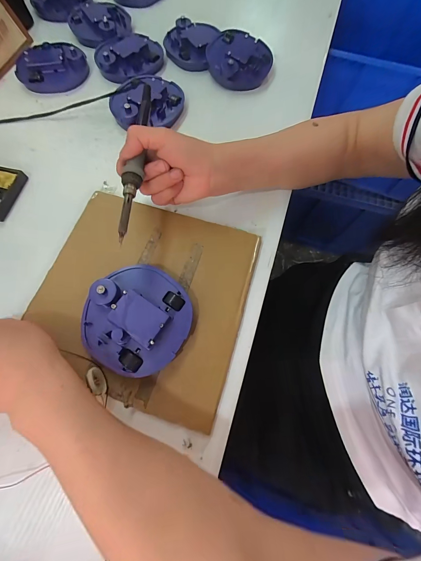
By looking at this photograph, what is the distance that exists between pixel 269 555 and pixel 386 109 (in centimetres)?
41.3

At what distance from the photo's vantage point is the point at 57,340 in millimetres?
280

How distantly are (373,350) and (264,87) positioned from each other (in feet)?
1.40

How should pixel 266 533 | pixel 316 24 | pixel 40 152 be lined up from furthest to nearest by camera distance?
pixel 316 24 > pixel 40 152 > pixel 266 533

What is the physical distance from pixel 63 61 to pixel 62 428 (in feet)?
1.64

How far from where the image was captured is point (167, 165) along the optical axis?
266 millimetres

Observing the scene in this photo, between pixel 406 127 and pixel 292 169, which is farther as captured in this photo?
pixel 292 169

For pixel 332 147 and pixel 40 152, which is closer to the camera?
pixel 332 147

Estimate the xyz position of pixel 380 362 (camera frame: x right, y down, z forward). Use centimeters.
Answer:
(15.0, 6.9, 24.0)

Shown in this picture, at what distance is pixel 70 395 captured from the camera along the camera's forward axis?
210 millimetres

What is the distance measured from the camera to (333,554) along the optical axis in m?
0.17

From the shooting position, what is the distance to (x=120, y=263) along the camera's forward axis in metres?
0.30

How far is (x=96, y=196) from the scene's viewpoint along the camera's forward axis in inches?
12.62

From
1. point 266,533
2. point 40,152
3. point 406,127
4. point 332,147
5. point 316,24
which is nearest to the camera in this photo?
point 266,533

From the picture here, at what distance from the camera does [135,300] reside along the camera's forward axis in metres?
0.27

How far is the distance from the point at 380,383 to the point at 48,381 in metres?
0.27

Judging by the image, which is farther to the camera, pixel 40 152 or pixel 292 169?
pixel 40 152

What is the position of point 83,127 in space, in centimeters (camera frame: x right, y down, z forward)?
(-19.1, -23.3, 36.9)

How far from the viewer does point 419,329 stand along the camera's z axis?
212mm

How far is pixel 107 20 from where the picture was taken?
1.326 feet

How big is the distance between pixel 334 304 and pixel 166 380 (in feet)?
0.79

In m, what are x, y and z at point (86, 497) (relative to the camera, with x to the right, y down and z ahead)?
(-0.079, 0.134, 0.182)

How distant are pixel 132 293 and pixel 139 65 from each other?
38.3 cm
